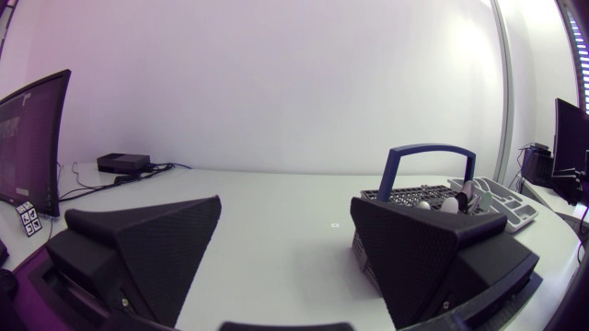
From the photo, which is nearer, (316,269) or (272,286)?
(272,286)

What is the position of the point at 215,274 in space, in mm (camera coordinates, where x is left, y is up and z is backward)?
(109, -195, -272)

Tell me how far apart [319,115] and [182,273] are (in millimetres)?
748

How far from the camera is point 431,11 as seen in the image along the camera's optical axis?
2.187 ft

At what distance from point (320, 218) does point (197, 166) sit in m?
0.554

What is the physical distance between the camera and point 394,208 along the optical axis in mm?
73

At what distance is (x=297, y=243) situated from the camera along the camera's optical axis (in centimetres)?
37.7

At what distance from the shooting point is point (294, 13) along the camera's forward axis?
67.3cm

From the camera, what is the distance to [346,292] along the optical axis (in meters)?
0.245

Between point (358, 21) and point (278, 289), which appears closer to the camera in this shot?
point (278, 289)

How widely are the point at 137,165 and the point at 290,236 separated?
0.632 m

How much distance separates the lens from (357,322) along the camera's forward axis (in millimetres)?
188

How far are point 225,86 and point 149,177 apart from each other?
0.443 m

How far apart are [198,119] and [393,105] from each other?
0.789m

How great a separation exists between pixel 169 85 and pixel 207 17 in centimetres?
31.1

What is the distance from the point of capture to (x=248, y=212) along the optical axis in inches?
19.18

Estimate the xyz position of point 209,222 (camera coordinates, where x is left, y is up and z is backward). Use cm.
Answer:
(3.6, -3.4, -9.0)

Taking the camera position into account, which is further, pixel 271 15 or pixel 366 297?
pixel 271 15

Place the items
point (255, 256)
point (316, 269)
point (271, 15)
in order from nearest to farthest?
point (316, 269) < point (255, 256) < point (271, 15)

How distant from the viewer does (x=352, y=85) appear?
29.47 inches

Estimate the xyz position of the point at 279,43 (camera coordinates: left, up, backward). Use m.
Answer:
(0.024, 0.394, -0.701)

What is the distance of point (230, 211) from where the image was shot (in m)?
0.483

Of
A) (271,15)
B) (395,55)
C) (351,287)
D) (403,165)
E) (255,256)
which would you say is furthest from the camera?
(403,165)
